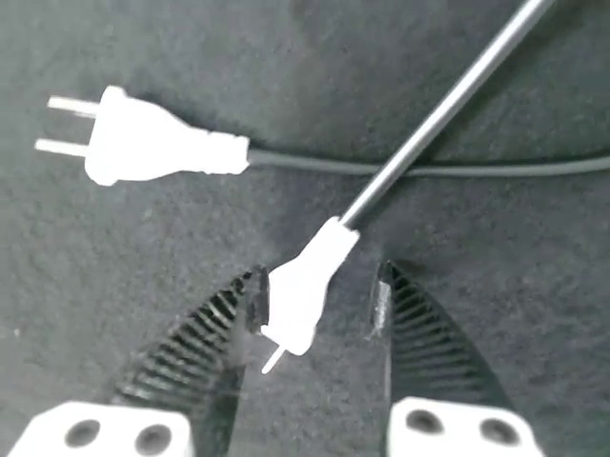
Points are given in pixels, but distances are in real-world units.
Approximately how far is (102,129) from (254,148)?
0.139 feet

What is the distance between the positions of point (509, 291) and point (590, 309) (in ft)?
0.069

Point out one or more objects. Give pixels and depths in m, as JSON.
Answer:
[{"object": "small white two-prong plug", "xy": [302, 291], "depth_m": 0.129}]

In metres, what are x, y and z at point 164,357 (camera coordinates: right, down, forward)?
(-0.029, 0.029, 0.093)

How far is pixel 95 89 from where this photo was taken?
125 millimetres

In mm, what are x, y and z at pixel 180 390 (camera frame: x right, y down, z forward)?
(-23, 33, 85)

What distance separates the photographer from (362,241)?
12.4 cm

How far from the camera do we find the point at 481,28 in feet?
0.334

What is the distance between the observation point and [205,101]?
0.120 metres

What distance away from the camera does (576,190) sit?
10.9 cm

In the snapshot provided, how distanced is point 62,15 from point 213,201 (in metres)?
0.065

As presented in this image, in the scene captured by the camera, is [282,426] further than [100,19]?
Yes

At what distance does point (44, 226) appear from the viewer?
0.144 m

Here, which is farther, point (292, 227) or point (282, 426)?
point (282, 426)

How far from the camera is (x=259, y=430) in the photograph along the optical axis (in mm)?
154

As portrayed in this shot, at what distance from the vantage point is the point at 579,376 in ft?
0.404

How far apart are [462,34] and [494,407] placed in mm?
82

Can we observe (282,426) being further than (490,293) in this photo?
Yes
